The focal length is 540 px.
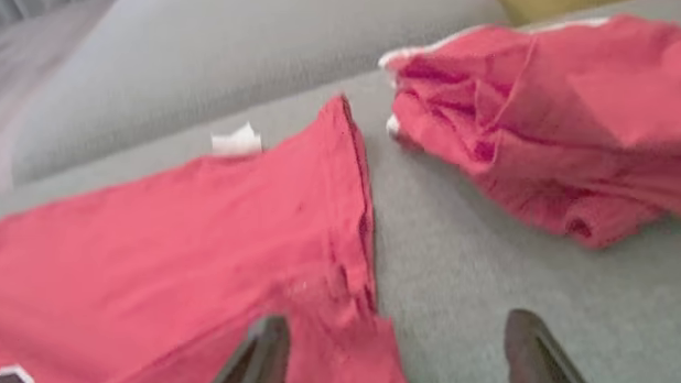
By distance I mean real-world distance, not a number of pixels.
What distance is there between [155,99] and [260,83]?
10.7 centimetres

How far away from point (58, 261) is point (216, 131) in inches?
5.49

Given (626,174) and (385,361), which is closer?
(385,361)

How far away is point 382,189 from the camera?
25.2 cm

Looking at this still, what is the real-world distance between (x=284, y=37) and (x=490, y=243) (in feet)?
1.421

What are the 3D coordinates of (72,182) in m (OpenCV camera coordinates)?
(-0.176, -0.005, 0.380)

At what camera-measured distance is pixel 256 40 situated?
59.6 cm

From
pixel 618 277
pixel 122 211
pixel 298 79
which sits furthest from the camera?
pixel 298 79

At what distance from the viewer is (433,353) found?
0.555 feet

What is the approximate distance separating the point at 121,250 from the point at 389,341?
16.2 centimetres

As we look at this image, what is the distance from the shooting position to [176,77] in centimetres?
58.9

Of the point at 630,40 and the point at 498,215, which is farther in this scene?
the point at 630,40

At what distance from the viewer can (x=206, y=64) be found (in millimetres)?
591

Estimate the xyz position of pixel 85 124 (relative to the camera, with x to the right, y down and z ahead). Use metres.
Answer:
(-0.253, -0.063, 0.583)

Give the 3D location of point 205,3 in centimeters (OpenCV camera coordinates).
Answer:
(-16.2, -22.5, 72.5)

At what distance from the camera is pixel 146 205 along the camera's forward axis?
293 millimetres

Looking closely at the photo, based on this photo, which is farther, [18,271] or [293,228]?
[18,271]

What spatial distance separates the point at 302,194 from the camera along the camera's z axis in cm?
25.7

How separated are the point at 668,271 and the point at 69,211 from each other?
0.962 feet

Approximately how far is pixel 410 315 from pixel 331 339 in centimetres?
4.4

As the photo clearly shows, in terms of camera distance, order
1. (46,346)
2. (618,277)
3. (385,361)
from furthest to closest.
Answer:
(46,346)
(618,277)
(385,361)

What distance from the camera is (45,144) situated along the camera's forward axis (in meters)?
0.587

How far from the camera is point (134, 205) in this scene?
29.6 cm
